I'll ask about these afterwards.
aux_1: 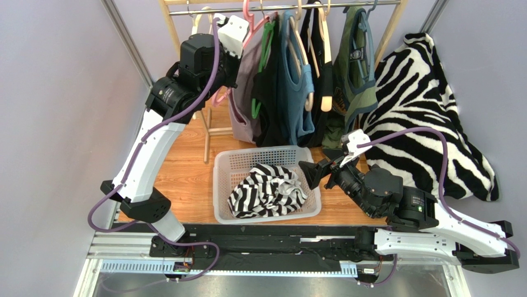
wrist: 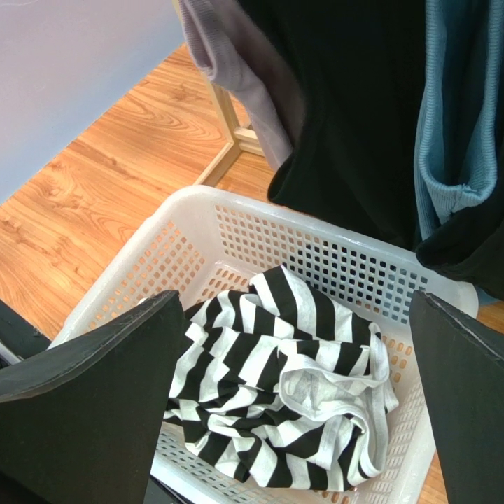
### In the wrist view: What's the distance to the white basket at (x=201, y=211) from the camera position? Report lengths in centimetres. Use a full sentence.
The picture puts the white basket at (x=201, y=211) at a depth of 52cm.

